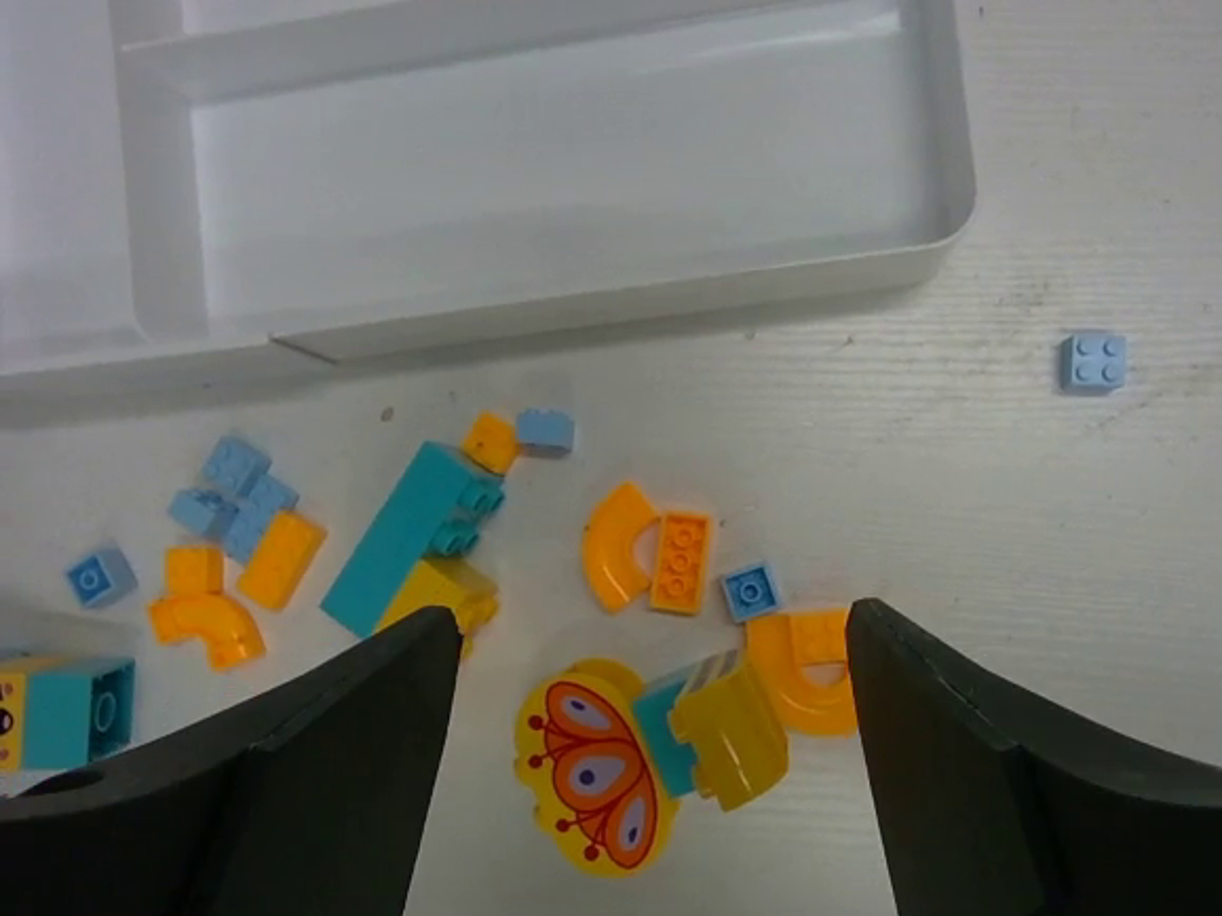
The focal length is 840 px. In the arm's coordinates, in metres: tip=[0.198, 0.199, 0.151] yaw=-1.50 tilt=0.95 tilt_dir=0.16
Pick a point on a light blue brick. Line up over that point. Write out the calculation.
Light blue brick: at (100, 579)
Going straight down, the gripper lands at: (714, 597)
Offset right in the picture ≈ -0.216 m
Offset up in the picture ≈ 0.008 m
Picture right, in the arm's axes = (cos(yaw), sin(yaw)) = (cos(-1.50), sin(-1.50)) = (0.071, -0.997)
Picture up, in the arm's axes = (-sin(yaw), cos(yaw)) = (0.997, 0.071)
Move = offset right × picture right + offset up × picture up = -0.216 × (0.071, -0.997) + 0.008 × (0.997, 0.071) = (-0.007, 0.216) m
New position = tip + move = (0.198, 0.199) + (-0.007, 0.216) = (0.191, 0.415) m
Distance to move = √((-0.007)² + 0.216²) = 0.216 m
Lined up before the move (within 0.02 m)? 0.216 ≥ 0.02, so no
